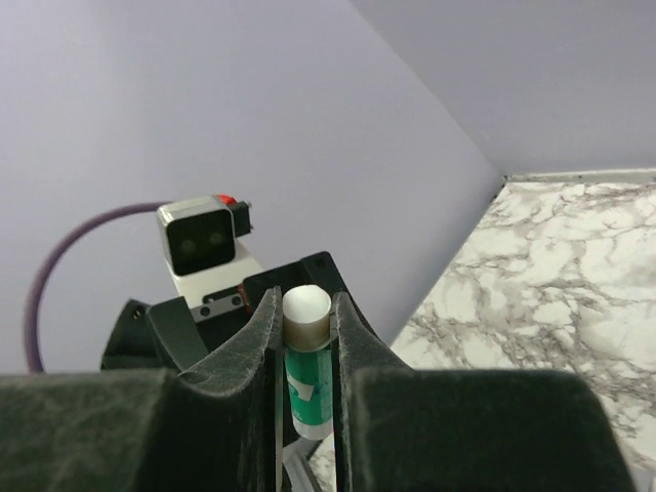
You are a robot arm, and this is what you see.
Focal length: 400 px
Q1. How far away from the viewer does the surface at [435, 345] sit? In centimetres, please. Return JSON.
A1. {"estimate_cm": 72.2}

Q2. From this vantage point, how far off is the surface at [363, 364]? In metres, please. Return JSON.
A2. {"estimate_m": 0.082}

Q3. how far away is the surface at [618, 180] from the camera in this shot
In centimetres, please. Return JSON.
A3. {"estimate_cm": 64.9}

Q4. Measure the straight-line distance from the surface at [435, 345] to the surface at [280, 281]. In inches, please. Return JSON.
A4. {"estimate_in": 21.3}

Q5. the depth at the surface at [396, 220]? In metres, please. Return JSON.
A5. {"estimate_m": 0.831}

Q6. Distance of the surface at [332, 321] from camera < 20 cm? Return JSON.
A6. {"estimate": true}

